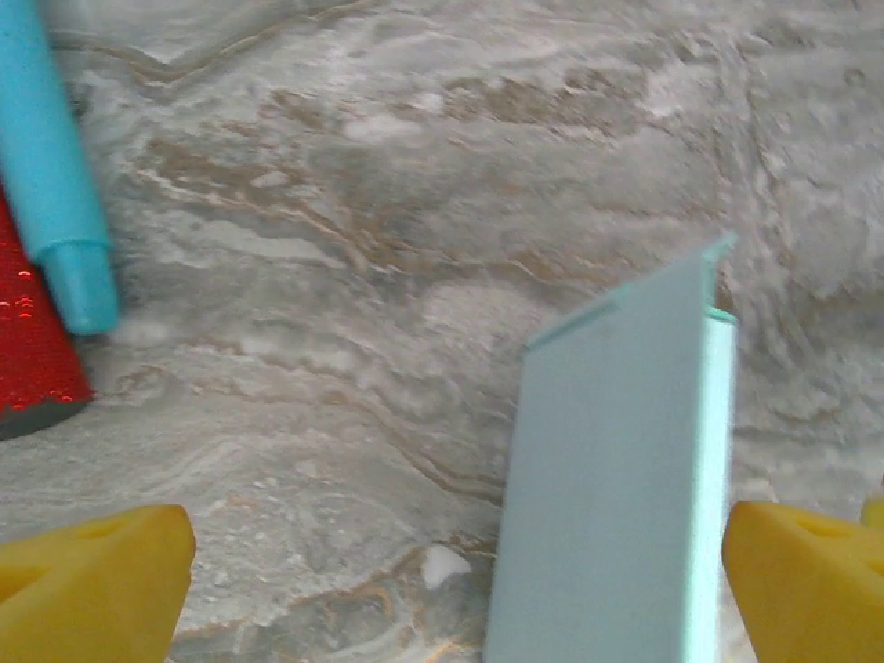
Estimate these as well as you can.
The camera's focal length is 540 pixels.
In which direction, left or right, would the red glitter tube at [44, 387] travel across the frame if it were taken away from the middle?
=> left
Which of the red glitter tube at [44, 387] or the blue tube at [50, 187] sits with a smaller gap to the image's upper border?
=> the blue tube
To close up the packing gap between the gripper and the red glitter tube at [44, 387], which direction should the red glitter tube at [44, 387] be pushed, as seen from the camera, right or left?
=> right
